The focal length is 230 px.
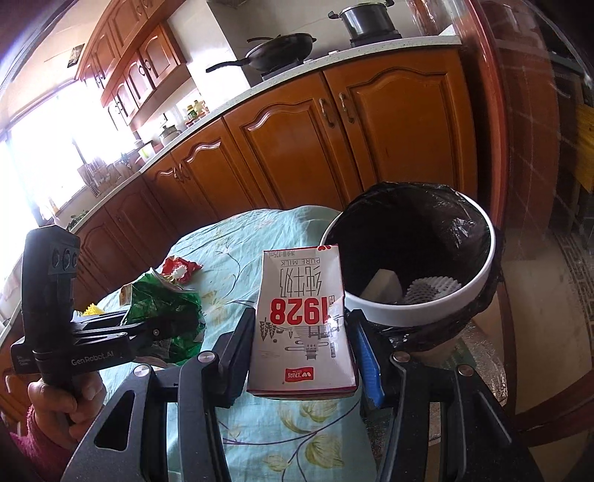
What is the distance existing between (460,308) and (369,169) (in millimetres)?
711

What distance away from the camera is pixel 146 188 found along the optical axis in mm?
1289

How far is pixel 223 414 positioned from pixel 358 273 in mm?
245

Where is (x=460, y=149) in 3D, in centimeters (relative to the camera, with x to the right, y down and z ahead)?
(52.8, -34.9, 56.3)

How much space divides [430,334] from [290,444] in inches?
5.85

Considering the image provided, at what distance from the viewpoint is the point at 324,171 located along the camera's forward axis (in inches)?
33.00

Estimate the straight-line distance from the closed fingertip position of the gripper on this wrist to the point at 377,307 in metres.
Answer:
0.077

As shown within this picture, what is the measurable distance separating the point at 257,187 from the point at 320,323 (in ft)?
3.259

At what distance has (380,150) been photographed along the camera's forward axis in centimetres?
69.9

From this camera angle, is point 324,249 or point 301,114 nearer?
point 324,249

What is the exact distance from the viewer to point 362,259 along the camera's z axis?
1.032ft

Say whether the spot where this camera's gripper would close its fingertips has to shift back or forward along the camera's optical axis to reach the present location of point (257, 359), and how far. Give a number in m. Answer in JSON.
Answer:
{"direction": "back", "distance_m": 0.035}

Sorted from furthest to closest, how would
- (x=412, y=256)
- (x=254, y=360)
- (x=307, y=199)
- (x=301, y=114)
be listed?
(x=307, y=199)
(x=301, y=114)
(x=412, y=256)
(x=254, y=360)

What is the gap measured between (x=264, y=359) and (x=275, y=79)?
0.823 m

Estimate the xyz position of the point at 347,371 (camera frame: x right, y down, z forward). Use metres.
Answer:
(0.019, 0.049, 0.086)

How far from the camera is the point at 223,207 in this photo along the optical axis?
1.184 m

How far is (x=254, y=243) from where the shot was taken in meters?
0.398

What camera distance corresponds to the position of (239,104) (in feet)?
2.380

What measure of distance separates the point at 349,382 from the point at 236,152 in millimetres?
1008

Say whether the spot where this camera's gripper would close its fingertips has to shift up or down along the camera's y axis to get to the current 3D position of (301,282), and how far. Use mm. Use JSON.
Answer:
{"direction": "up", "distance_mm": 22}

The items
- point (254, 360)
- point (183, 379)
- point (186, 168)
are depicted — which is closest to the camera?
point (183, 379)

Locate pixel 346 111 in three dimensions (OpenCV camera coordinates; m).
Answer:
(0.144, -0.463, 0.626)

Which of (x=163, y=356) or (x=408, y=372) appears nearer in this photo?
(x=408, y=372)

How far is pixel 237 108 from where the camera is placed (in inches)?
29.26

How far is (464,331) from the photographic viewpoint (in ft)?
1.229

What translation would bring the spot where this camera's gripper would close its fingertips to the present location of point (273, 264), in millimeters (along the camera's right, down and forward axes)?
(-17, -31, 2)
